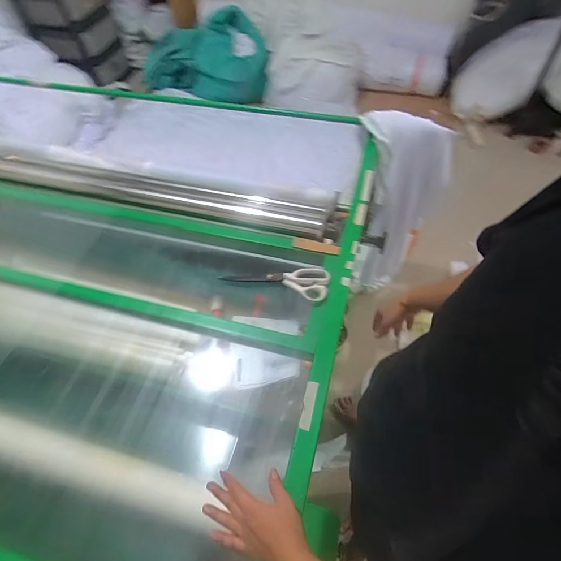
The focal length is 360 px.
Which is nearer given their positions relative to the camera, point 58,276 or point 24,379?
point 58,276

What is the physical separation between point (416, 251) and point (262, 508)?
171.0cm

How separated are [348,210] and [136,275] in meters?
0.692

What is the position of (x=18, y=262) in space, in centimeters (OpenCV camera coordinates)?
(-85.6, -5.8, 116.7)

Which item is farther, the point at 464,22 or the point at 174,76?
the point at 174,76

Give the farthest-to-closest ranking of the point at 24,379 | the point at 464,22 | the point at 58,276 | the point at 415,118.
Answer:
the point at 464,22
the point at 24,379
the point at 58,276
the point at 415,118

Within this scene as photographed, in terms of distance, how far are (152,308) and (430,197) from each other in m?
0.991

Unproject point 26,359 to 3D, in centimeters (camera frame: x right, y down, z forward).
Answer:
(-105.9, 32.9, 148.9)

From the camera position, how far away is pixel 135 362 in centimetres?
105.3

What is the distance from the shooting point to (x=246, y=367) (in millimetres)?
1025

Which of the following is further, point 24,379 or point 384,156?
point 24,379

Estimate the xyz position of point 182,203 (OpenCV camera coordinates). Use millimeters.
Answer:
(-264, -207, 968)

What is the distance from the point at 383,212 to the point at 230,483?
3.097 feet

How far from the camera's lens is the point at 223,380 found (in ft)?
3.381

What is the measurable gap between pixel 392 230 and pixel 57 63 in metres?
2.284

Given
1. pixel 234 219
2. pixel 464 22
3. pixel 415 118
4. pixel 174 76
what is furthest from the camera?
pixel 174 76

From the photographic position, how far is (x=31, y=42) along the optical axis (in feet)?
6.739

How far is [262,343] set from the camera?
74.1cm

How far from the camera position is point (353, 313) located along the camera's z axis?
5.316 ft

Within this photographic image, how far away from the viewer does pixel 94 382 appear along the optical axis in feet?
5.162

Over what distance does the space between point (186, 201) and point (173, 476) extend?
72.1 centimetres

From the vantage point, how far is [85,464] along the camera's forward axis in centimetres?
88.1

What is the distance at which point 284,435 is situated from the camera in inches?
40.97
